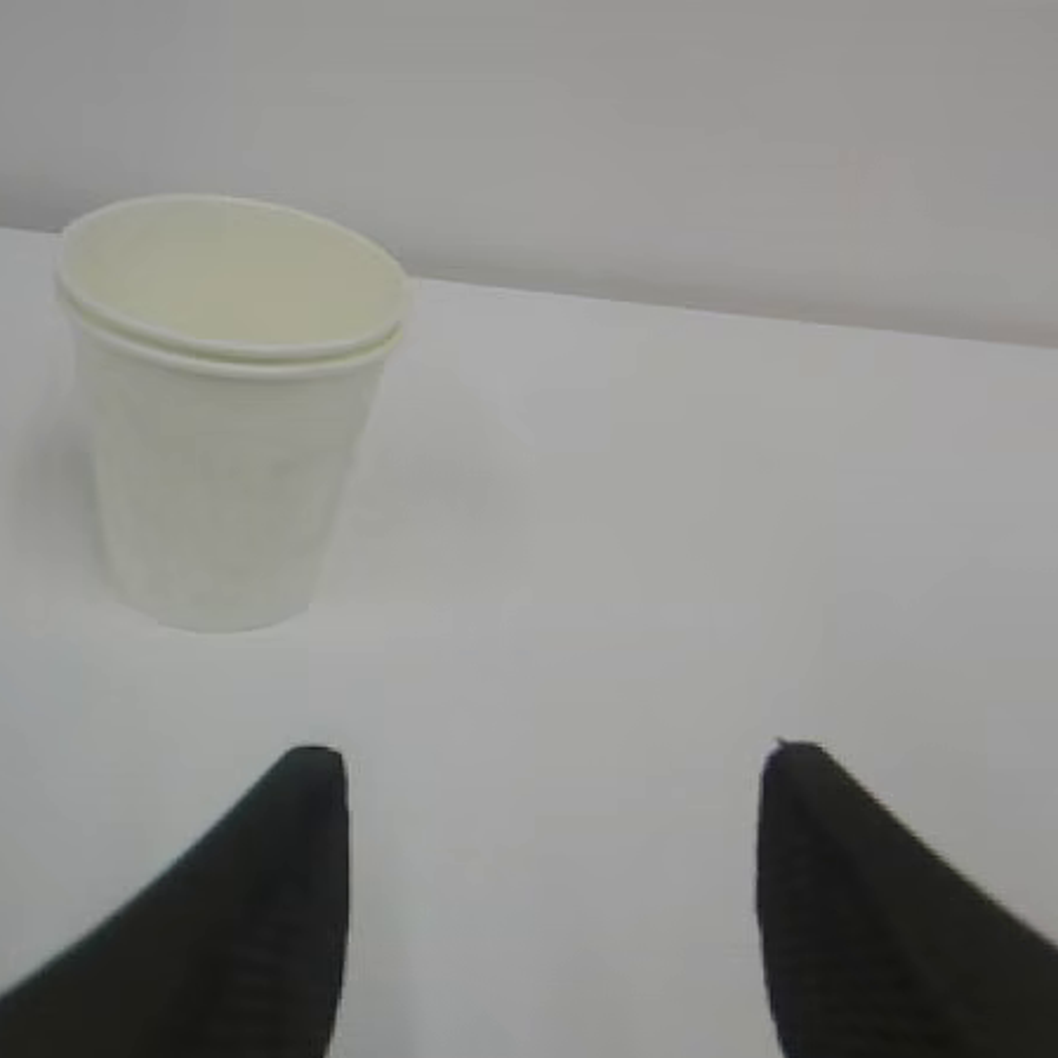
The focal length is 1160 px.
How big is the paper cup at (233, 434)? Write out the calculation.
Actual size ≈ 10.3 cm
Edges: (233, 199), (233, 630)
Size in the image = 630 - 199 = 431 px
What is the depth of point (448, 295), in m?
0.454
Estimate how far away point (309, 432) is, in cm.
24.9
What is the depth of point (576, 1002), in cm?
22.3
